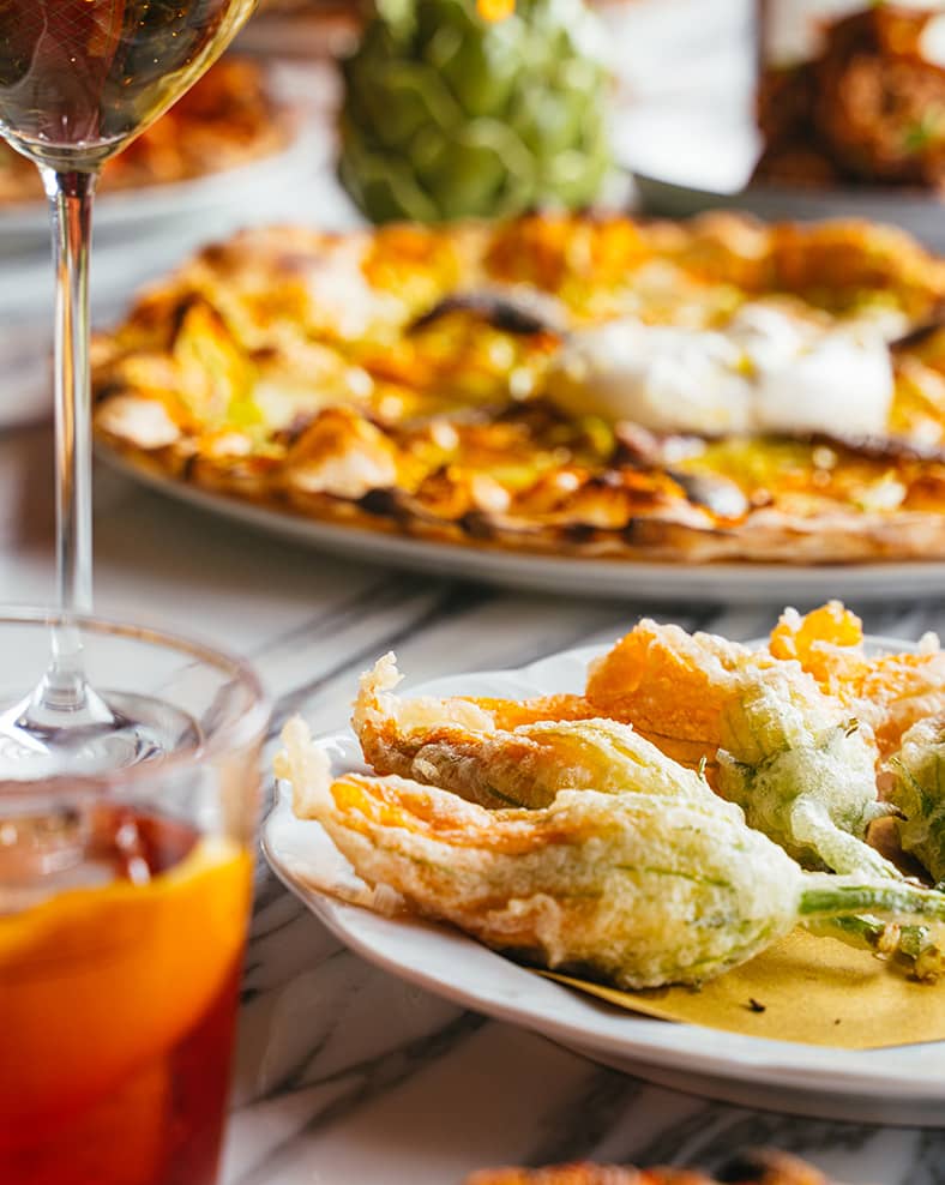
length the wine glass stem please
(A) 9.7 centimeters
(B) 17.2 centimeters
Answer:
(A)
